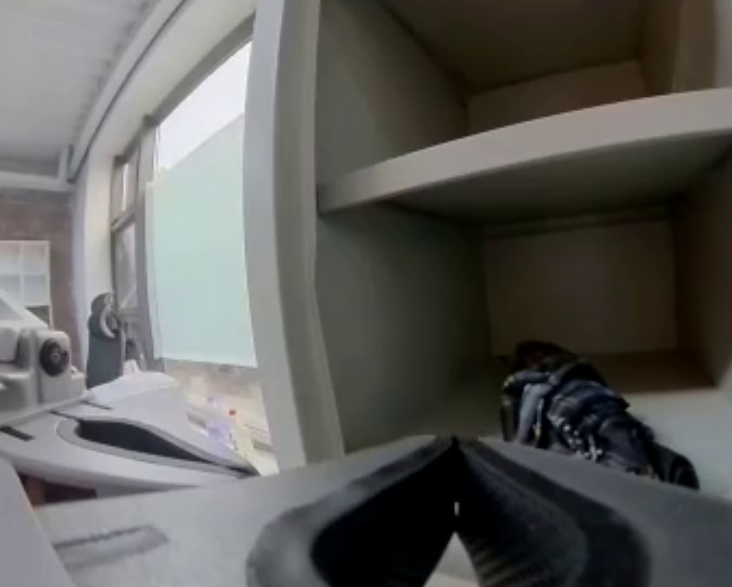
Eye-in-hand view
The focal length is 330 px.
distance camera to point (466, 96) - 48.5 centimetres
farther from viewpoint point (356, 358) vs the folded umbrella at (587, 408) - point (356, 358)
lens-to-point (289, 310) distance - 17.2 centimetres
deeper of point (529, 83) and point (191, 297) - point (191, 297)
